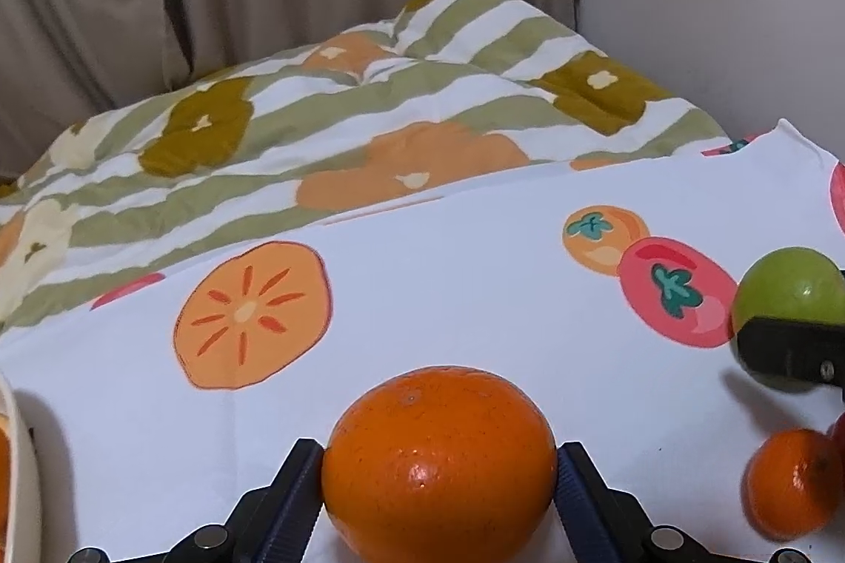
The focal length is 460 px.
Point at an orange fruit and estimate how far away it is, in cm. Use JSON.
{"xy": [437, 475], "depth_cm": 9.3}
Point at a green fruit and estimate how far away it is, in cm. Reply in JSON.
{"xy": [795, 281], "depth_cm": 12.4}
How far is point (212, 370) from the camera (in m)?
0.178
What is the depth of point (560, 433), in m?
0.149
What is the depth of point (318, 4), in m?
0.891
